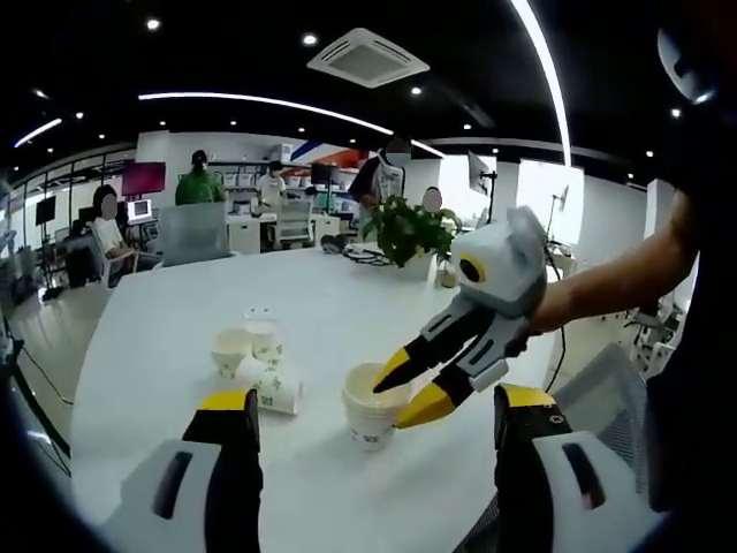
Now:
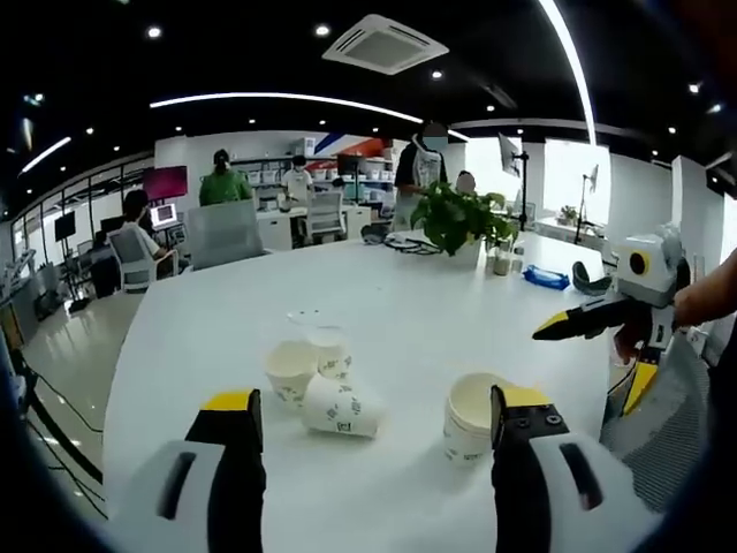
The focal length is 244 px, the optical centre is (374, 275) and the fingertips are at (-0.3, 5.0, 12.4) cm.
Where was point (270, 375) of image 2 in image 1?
[212, 354]
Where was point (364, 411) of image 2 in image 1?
[283, 388]
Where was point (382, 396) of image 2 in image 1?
[308, 383]
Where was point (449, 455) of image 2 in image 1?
[353, 435]
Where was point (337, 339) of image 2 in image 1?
[270, 329]
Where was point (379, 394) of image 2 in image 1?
[305, 381]
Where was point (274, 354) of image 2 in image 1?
[218, 338]
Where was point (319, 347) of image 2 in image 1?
[253, 334]
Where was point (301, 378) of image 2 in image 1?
[235, 357]
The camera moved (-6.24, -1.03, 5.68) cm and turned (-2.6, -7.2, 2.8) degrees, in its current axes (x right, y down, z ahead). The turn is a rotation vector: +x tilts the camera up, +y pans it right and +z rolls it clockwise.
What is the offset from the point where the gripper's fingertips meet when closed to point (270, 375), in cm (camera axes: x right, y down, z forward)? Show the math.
Same point in image 1: (212, 354)
Lens distortion: too large to triangulate
Estimated depth: about 24.1 cm
Right of the camera: about -11.8 cm
Down from the camera: about 11.2 cm
Offset = (right, down, depth) - fingertips = (-11.8, 11.2, 24.1) - (-0.3, 5.0, 12.4) = (-11.5, 6.2, 11.7) cm
Would closing now pinch that exact spot? no
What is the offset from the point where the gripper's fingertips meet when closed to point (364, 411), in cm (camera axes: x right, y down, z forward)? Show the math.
Same point in image 1: (283, 388)
Lens distortion: too large to triangulate
Estimated depth: about 23.1 cm
Right of the camera: about -1.0 cm
Down from the camera: about 14.5 cm
Offset = (right, down, depth) - fingertips = (-1.0, 14.5, 23.1) - (-0.3, 5.0, 12.4) = (-0.7, 9.5, 10.7) cm
Would closing now pinch that exact spot? no
